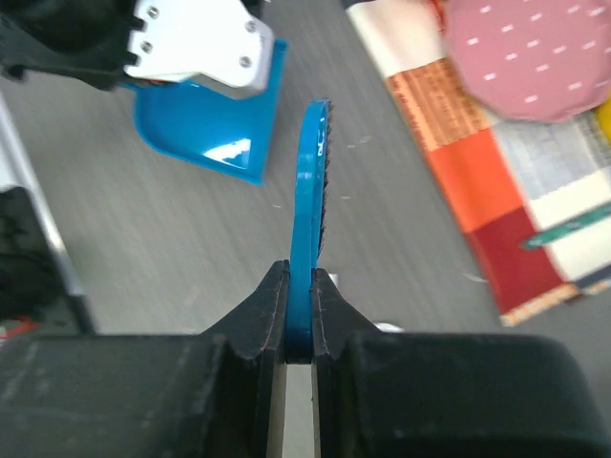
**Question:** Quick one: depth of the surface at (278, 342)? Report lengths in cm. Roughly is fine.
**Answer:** 8cm.

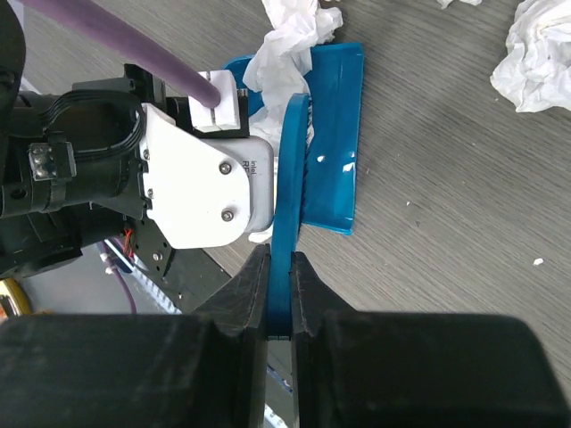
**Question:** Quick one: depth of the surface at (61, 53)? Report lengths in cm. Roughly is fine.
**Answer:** 41cm.

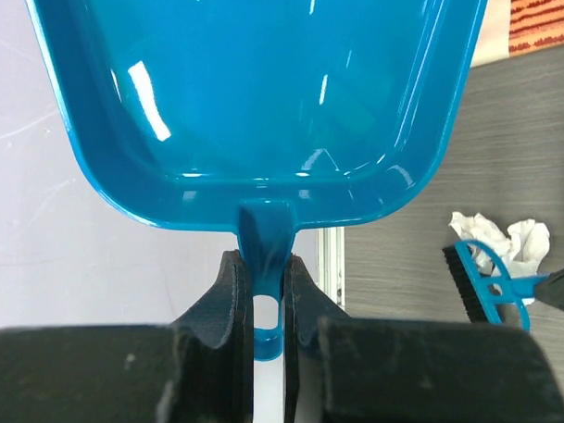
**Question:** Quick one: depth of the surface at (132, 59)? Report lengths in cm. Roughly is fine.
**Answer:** 12cm.

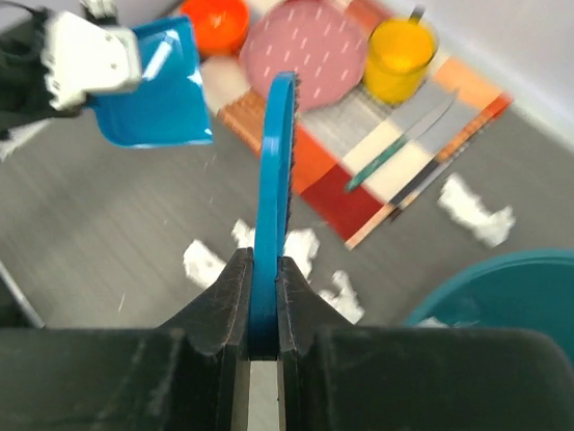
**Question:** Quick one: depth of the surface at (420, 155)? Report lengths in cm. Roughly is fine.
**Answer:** 58cm.

